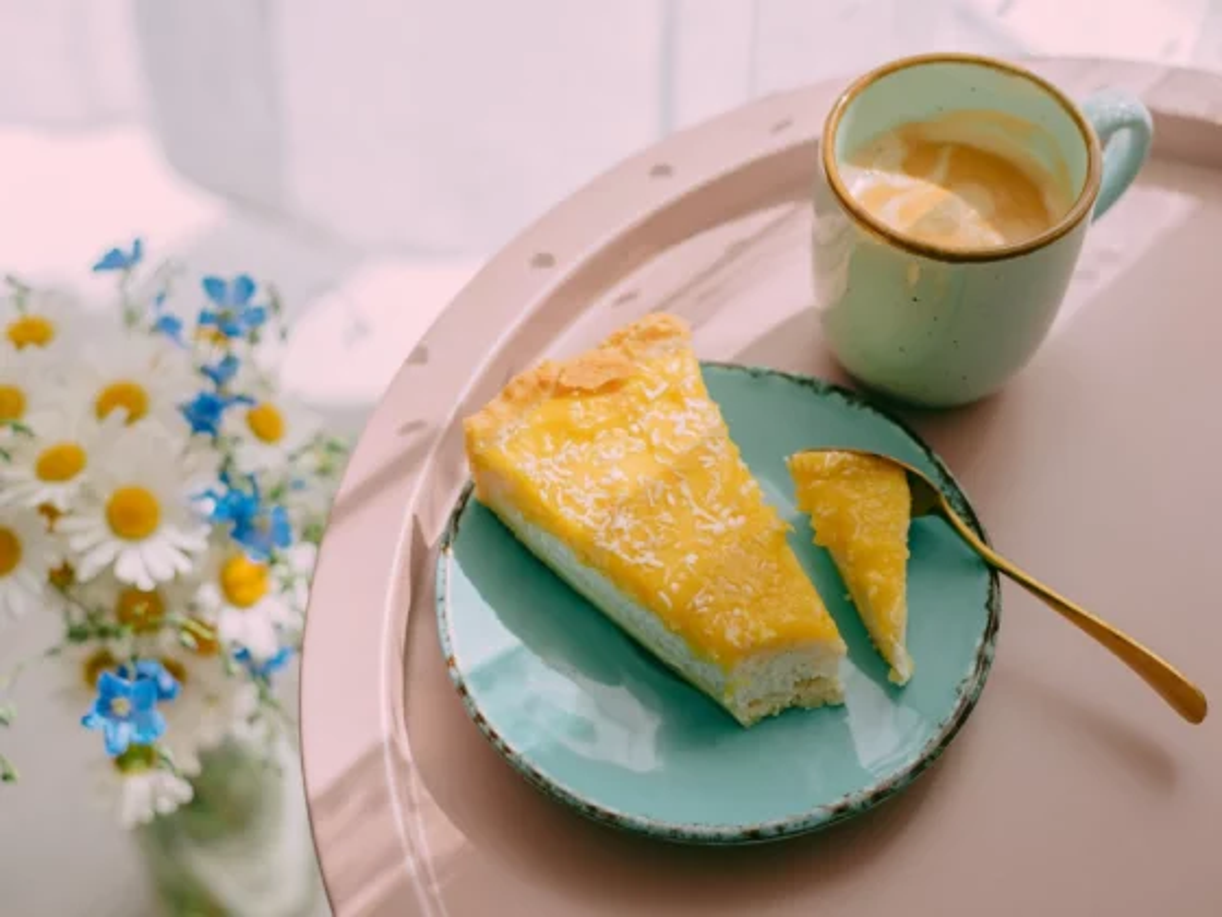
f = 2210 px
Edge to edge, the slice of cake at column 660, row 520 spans 78 mm.
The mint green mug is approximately 91 mm in width.
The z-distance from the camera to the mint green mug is 684 mm.
